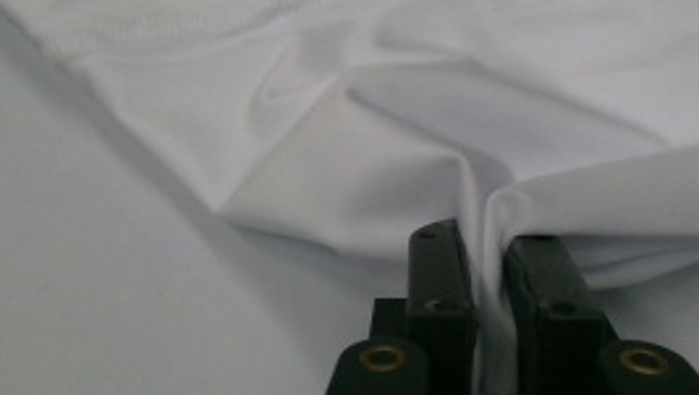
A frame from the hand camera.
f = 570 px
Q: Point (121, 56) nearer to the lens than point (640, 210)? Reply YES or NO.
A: NO
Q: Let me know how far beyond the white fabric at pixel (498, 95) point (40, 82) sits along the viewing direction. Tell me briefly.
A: Roughly 0.046m farther from the camera.
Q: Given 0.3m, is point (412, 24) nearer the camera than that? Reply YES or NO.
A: YES
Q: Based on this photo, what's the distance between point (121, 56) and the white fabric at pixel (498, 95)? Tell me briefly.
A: About 0.092m apart.
